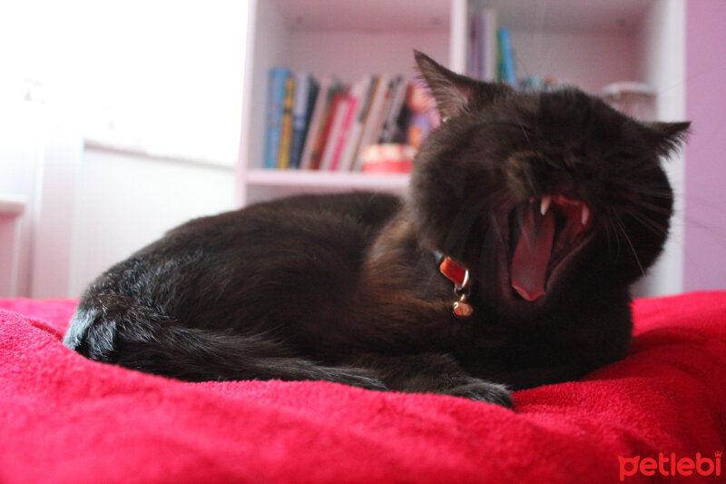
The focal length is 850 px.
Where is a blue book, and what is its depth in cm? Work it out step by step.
Location: (275, 113)
Endpoints: (269, 167), (279, 67)
Apparent span = √((279 − 269)² + (167 − 67)²) = 100 px
True span ≈ 23.0 cm
Distance = focal length × true span ÷ apparent span = 850 × 23.0 ÷ 100 = 195.5 cm
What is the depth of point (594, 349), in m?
1.059
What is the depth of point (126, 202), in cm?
199.8
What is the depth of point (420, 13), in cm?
199.4
